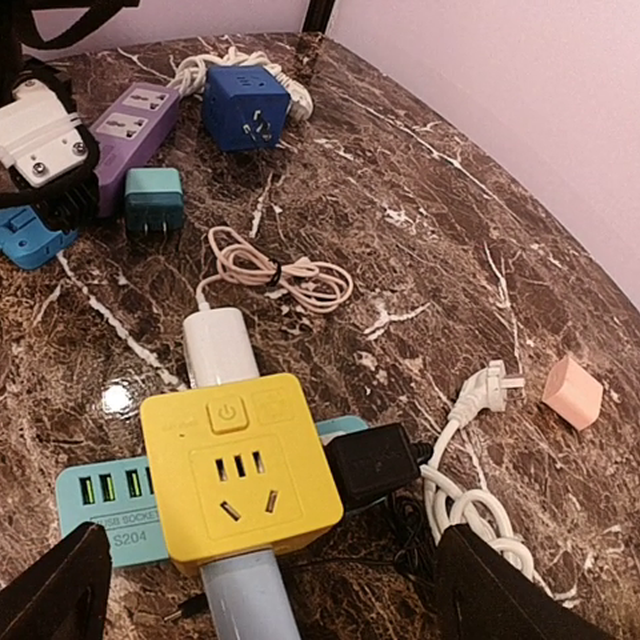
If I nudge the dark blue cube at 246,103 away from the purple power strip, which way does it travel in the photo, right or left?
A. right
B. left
A
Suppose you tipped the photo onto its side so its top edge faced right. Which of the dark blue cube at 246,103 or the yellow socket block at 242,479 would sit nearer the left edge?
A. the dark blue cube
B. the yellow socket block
B
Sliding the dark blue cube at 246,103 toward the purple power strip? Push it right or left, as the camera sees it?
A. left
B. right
A
